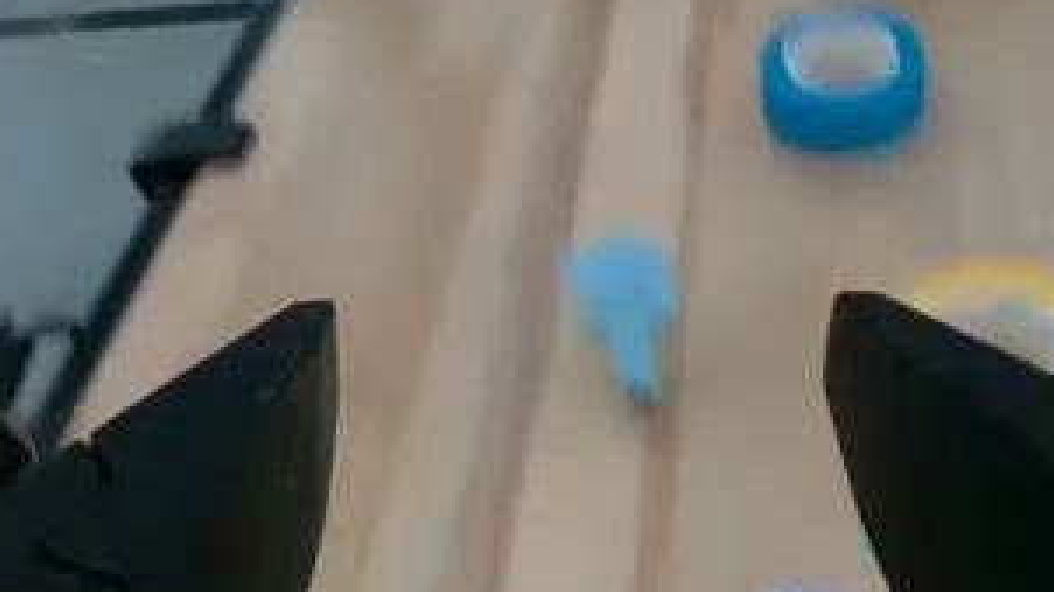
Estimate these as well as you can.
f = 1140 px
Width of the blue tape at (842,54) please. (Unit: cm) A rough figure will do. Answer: It's about 6 cm across.
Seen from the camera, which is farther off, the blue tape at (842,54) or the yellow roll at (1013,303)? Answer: the blue tape
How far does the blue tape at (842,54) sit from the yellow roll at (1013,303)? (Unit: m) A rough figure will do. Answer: The distance is about 0.13 m.
